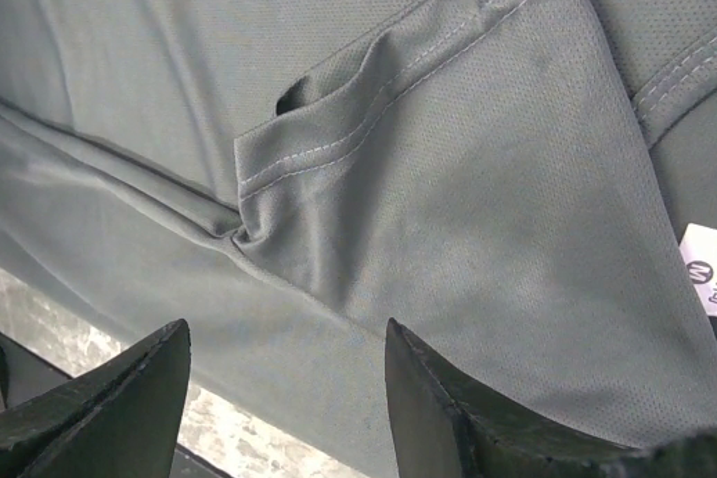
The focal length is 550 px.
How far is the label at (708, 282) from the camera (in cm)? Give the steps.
True size ≈ 2.5 cm
Edge pixels: (708, 227), (708, 315)
Apparent size = 315 - 227 = 88 px
Distance from the camera = focal length · true size / apparent size = 550 · 2.5 / 88 = 15.6 cm
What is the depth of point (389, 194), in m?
0.20
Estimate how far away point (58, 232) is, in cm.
34.6
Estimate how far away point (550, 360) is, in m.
0.18
